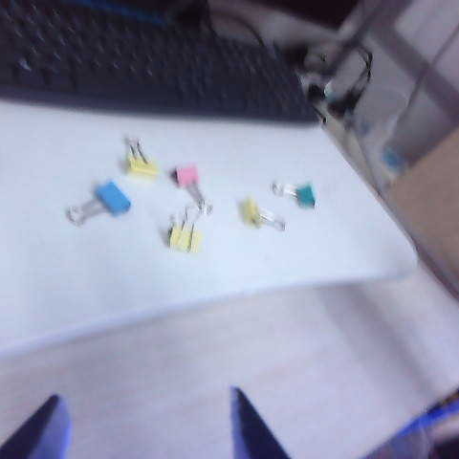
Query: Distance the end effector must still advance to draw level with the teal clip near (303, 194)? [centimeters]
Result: 36.2 cm.
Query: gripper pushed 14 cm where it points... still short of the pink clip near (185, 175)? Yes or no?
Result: Yes.
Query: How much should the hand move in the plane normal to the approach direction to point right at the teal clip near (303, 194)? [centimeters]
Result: 12.7 cm right; 11.2 cm down.
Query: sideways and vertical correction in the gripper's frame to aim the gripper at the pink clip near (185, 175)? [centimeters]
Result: 0.2 cm right; 6.5 cm down.
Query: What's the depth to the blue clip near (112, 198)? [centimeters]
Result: 32.4 cm.
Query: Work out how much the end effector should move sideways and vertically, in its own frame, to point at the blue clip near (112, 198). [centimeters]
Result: 5.2 cm left; 5.6 cm down.
